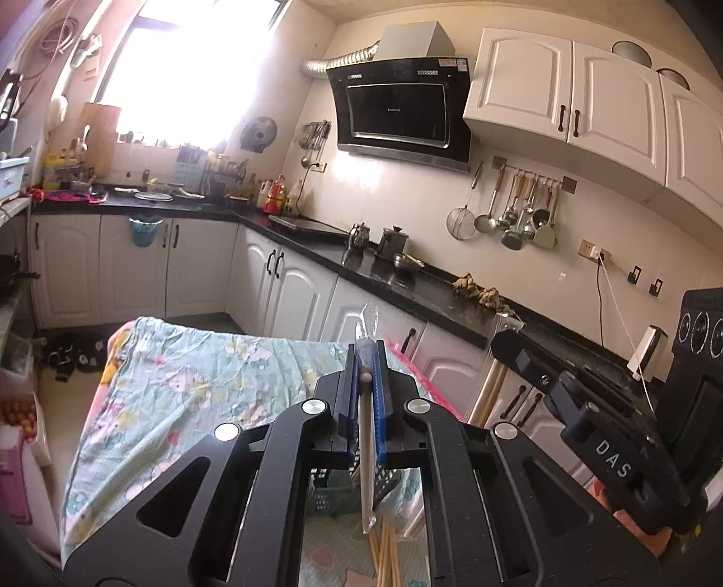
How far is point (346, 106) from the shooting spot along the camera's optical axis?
1.435 meters

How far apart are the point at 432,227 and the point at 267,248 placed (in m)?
0.845

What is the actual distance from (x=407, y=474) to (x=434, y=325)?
1.608 feet

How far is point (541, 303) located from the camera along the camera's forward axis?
1.080 meters

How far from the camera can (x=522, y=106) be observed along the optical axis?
78.5 cm

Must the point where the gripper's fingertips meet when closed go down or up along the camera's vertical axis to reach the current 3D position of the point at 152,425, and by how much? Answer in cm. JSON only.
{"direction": "down", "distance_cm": 18.9}

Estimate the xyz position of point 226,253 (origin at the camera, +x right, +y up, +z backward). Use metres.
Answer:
(-0.788, 0.204, -1.489)

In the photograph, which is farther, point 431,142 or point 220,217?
point 220,217

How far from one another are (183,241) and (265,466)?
60.26 inches

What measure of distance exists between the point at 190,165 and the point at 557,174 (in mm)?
2170

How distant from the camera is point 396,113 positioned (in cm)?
125.8

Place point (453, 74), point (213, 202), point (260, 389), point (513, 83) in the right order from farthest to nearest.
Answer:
point (213, 202) > point (453, 74) > point (513, 83) > point (260, 389)

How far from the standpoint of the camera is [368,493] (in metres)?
0.116

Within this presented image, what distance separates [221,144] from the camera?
1.640 metres

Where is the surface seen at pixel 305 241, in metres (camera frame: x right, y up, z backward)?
(-0.249, 0.208, -1.216)

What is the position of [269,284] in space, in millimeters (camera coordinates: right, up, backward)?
(-450, 16, -1330)

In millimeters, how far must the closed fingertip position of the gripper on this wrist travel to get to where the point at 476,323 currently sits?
766

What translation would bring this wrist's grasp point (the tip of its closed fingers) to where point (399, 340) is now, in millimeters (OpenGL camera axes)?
(127, -139, -774)

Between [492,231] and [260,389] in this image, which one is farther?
[492,231]

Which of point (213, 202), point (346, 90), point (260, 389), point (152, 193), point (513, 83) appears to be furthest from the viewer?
point (213, 202)

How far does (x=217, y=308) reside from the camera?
1.596m

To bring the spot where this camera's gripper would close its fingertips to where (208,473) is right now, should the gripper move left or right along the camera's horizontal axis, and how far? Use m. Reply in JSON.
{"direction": "left", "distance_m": 0.037}

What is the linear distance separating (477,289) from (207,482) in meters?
1.210

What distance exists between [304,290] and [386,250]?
1.506ft

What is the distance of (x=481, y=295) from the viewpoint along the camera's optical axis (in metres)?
1.097

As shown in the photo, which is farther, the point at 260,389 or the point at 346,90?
the point at 346,90

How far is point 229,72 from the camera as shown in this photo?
4.667ft
